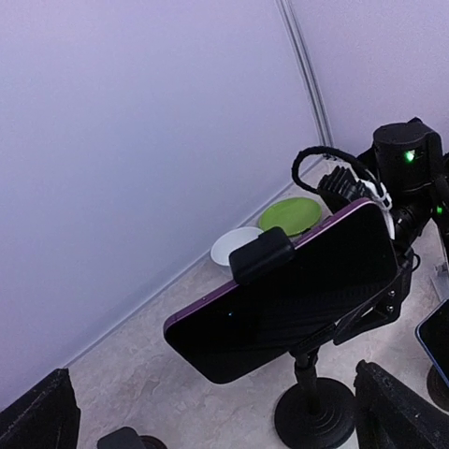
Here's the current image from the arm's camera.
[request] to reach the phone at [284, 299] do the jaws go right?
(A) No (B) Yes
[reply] (B)
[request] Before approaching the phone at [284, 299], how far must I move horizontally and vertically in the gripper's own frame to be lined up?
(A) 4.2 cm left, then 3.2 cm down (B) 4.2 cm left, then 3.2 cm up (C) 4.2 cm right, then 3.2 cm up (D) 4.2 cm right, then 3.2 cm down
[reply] (D)
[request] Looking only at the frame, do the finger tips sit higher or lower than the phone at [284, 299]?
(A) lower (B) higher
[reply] (A)
